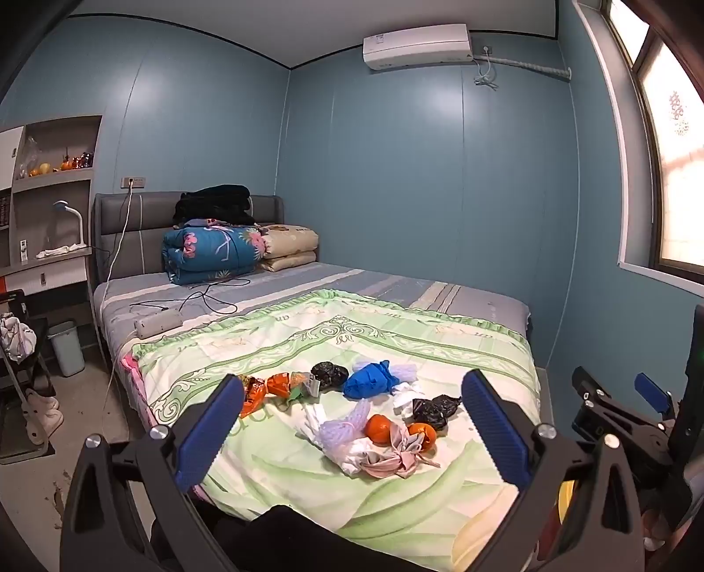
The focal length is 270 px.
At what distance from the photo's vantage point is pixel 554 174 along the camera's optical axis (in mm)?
1274

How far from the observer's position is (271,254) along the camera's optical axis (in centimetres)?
187.6

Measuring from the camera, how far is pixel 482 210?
5.319ft

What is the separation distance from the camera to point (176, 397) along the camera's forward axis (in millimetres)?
468

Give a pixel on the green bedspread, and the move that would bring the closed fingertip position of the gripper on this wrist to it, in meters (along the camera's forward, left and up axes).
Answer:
(440, 348), offset (0.625, -0.260, -0.109)

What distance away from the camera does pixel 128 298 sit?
1.08m

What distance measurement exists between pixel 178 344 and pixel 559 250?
2.04m

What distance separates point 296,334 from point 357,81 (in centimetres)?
232.3

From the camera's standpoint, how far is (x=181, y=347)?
2.105 ft

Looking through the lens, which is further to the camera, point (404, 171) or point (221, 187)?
point (404, 171)

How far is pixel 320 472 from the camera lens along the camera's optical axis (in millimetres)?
337

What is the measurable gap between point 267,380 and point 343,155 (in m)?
2.13

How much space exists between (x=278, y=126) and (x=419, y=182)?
5.566 feet

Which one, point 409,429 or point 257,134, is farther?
point 257,134

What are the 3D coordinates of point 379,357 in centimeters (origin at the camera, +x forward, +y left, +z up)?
(72.0, -7.5, -15.8)

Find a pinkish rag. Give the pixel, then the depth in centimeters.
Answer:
(398, 458), 34.1 centimeters

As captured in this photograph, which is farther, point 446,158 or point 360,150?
point 360,150

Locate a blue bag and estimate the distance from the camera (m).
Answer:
(370, 381), 0.536 m

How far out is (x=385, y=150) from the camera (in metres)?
1.90

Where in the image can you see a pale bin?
[66, 348]

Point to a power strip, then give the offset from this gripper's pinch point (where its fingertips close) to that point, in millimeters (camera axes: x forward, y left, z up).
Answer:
(159, 324), offset (671, 704, -55)

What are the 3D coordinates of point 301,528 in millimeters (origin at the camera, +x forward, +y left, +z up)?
(220, 58, -260)
